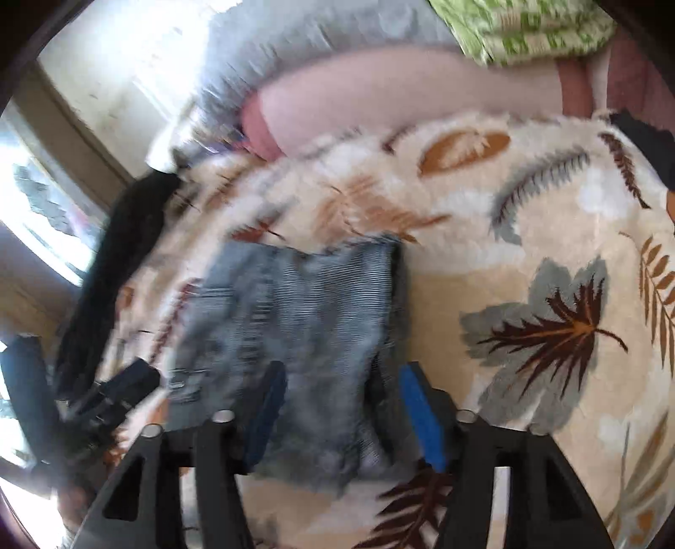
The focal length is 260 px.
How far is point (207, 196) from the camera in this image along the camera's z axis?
510mm

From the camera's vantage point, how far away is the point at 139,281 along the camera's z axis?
441 mm

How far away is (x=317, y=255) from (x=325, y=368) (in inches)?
3.52

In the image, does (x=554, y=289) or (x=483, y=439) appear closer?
(x=483, y=439)

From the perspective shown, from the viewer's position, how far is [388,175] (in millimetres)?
303

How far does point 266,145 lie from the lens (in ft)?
1.71

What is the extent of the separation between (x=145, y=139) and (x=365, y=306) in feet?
4.29

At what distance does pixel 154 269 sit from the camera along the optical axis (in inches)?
15.77

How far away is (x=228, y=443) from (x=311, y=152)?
0.49 meters

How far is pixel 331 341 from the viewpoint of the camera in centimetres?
17.3

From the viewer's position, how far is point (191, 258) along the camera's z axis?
0.40 meters

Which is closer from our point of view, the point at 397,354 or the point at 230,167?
the point at 397,354

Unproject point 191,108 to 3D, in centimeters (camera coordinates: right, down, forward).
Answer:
(-42.6, -53.2, 49.7)

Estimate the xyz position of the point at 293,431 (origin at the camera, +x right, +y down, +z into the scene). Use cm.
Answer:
(-3.1, 8.6, 14.8)

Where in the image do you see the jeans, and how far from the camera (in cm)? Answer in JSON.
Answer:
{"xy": [304, 313], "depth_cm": 18.9}

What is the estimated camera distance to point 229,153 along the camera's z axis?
551 mm

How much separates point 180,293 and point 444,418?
1.346ft

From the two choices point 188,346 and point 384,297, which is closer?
point 384,297
